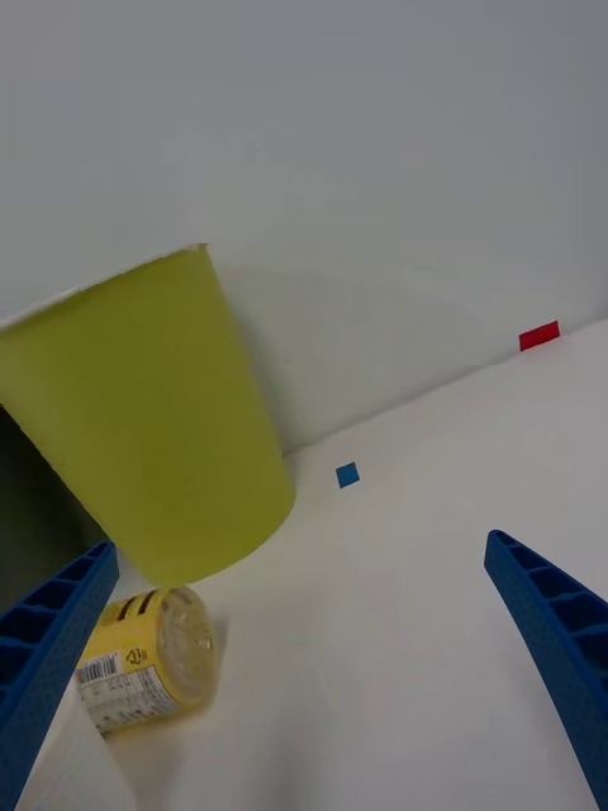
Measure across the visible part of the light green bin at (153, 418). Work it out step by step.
Physical size ≈ 16.4 cm
Opposite edges: (55, 471), (256, 386)
Size in pixels = √((256 − 55)² + (471 − 386)²) = 218 px
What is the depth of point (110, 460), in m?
0.34
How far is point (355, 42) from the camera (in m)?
0.43
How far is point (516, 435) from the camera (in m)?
0.39
